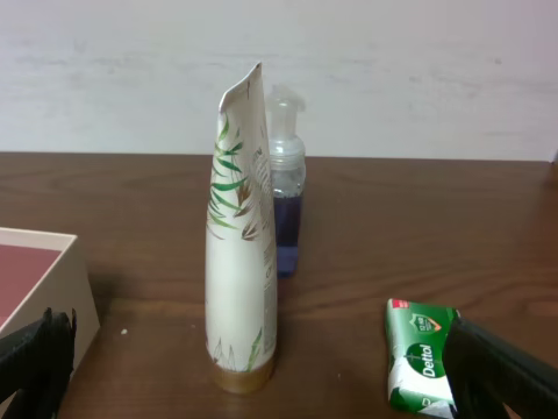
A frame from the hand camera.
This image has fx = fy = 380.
Query: If the hand keeps moving straight where it points, how far until the fingertips are level with the white leaf-printed tube?
Result: 104 mm
Query: Sighting down the gripper, is the white leaf-printed tube within 10 mm of that line? Reply YES or NO.
Result: NO
Query: Horizontally speaking, is the green Dettol soap right of the tool tip? Reply YES or NO.
Result: YES
Query: gripper pushed 110 mm where it points... still short of the green Dettol soap? Reply YES or NO.
Result: YES
